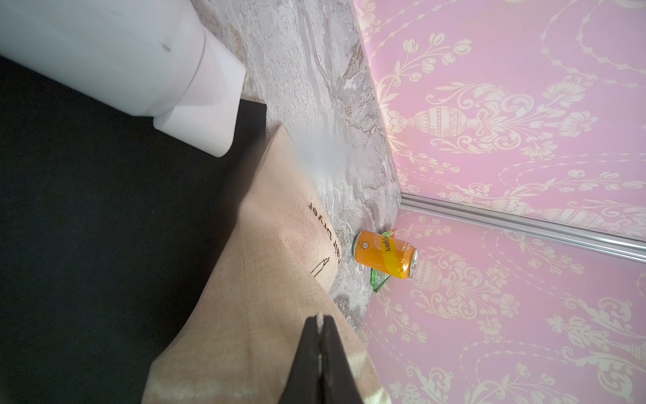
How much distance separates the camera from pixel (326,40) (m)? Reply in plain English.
Pixel (326,40) appears at a camera distance of 0.29 m.
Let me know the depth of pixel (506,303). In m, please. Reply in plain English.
Pixel (506,303) lies at roughly 0.56 m from the camera.
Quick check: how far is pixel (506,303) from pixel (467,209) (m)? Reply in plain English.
Pixel (467,209) lies at a distance from pixel (506,303) of about 0.24 m.
